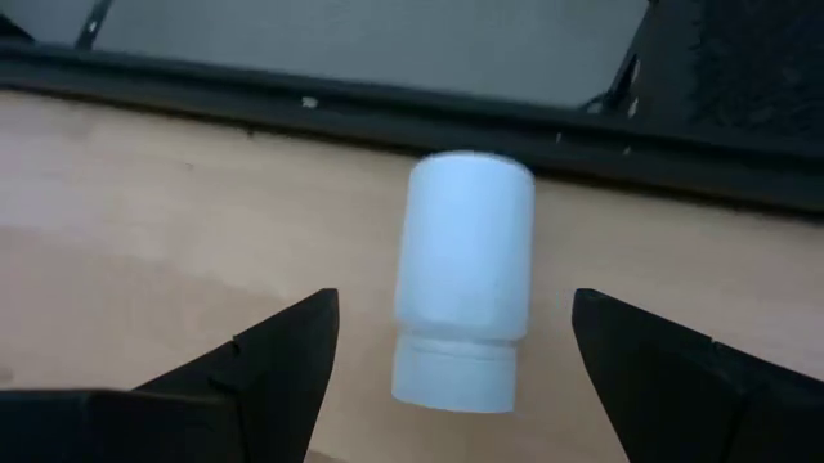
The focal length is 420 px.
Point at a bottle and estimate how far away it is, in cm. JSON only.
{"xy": [465, 269], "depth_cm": 12.3}
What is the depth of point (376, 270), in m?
0.155
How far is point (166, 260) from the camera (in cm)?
17.2
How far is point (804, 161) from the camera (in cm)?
12.3
